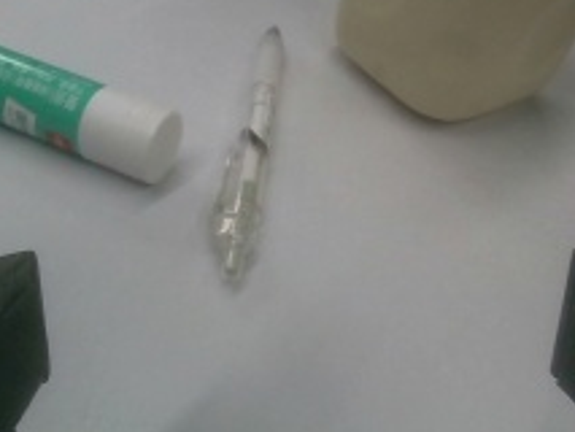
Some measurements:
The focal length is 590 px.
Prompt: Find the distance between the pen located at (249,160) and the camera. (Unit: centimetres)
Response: 20.3

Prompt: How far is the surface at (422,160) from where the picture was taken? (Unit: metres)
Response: 0.235

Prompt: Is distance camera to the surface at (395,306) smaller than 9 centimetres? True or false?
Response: false

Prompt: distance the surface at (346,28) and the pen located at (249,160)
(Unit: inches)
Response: 3.6

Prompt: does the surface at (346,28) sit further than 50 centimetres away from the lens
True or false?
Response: false

